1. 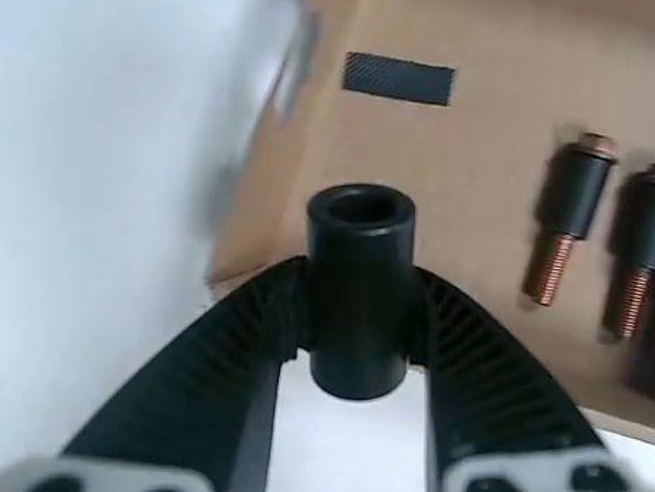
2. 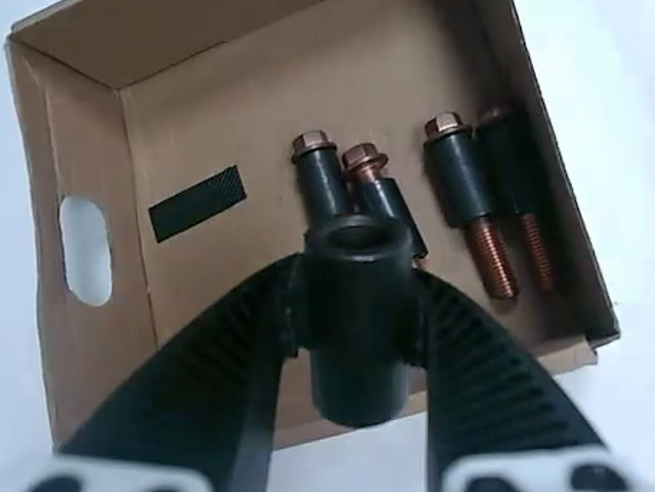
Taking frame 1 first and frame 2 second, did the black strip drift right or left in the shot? Left
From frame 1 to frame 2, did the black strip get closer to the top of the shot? No
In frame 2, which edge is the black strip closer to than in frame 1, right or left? Left
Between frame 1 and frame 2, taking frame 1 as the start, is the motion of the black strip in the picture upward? No
